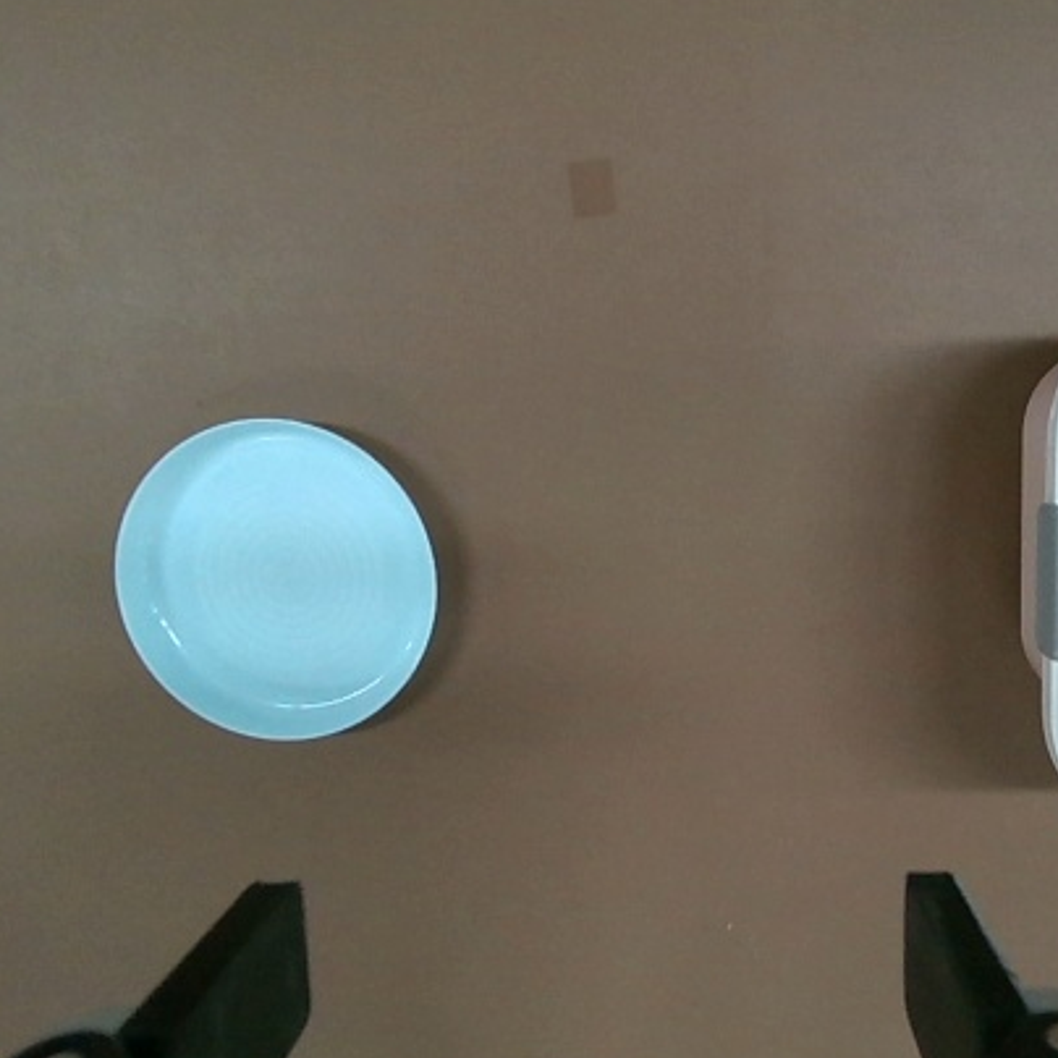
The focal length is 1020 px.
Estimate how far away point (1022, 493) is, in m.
0.56
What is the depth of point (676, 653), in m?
0.58
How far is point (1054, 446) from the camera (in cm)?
40.8
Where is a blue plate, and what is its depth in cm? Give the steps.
Pixel: (276, 556)
Edge pixels: (116, 580), (436, 580)
Size in pixels = 436 - 116 = 320 px
Physical size ~ 18.7 cm
Depth = focal length * physical size / size in pixels = 1020 * 18.7 / 320 = 59.6 cm
